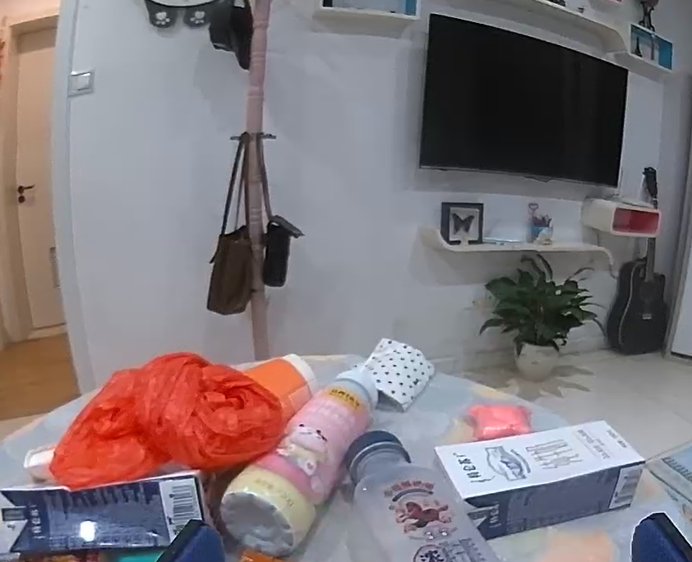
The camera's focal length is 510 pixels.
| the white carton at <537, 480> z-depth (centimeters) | 26.2 |
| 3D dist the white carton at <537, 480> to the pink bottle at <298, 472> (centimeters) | 14.0 |
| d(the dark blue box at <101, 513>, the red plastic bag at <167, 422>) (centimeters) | 6.6 |
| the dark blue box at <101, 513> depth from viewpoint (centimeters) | 23.8 |
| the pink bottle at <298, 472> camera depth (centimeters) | 27.0 |
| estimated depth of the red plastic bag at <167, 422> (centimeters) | 27.1 |
